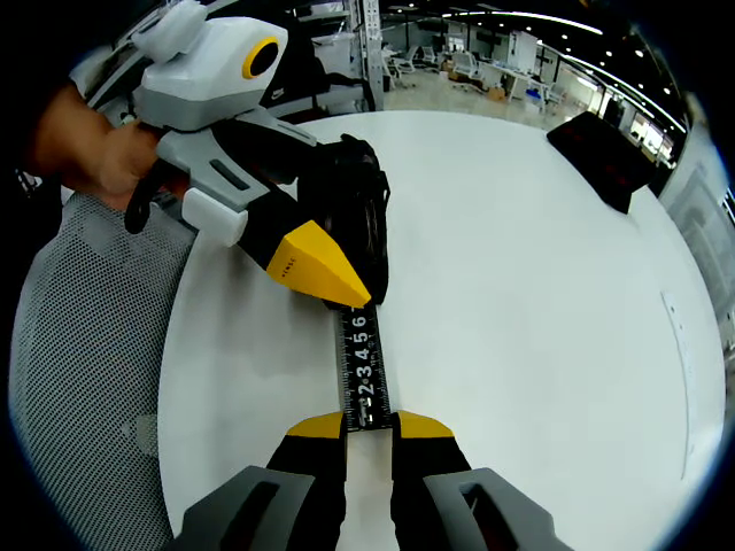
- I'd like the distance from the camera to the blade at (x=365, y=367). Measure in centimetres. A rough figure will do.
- I'd say 11 centimetres.
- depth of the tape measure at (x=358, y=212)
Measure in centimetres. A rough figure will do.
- Looks like 12 centimetres.
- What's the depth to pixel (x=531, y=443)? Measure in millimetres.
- Roughly 106 millimetres from the viewpoint.
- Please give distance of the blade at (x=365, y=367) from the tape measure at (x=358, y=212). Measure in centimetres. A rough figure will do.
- roughly 8 centimetres
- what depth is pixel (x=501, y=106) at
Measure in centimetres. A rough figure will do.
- Maybe 243 centimetres.
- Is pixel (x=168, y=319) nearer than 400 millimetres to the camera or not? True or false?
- True.
